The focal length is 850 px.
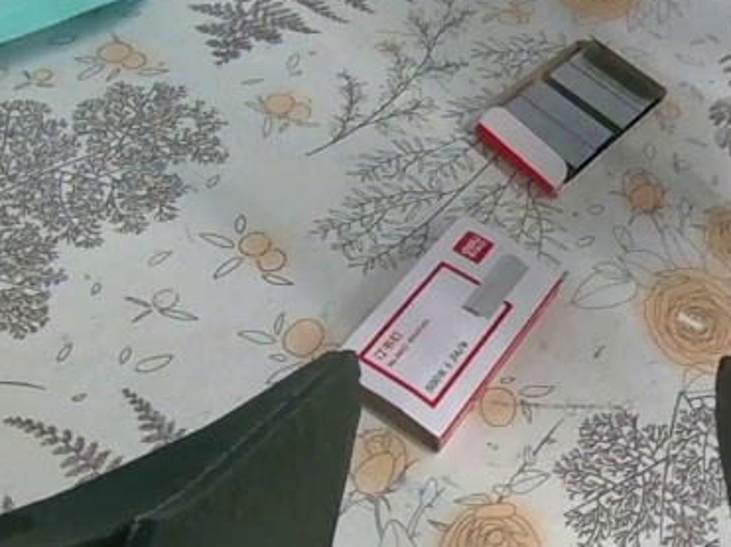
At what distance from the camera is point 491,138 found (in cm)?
29.7

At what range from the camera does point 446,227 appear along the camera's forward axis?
0.28 metres

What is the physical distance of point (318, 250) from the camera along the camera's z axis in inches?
10.90

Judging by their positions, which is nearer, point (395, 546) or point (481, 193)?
point (395, 546)

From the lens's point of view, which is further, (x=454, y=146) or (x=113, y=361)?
(x=454, y=146)

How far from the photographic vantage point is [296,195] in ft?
0.95

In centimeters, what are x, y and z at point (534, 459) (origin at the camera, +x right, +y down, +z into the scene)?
(4.9, 5.4, 24.1)

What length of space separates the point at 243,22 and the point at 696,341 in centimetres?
20.3

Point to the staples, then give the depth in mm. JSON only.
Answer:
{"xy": [564, 126], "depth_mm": 301}

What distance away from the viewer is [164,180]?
29.0cm

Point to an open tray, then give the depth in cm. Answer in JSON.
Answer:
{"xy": [519, 148], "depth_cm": 29.3}

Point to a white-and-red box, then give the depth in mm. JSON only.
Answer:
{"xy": [460, 325], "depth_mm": 250}

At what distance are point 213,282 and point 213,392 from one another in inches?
1.44

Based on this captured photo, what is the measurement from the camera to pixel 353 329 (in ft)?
0.86

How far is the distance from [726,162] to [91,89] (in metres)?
0.23

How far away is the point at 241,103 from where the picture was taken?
0.31 metres

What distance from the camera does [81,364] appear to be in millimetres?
253

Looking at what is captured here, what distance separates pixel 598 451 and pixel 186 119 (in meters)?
0.17

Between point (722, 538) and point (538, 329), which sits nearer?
point (722, 538)

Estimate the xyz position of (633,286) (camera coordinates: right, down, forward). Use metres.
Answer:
(0.090, 0.004, 0.275)
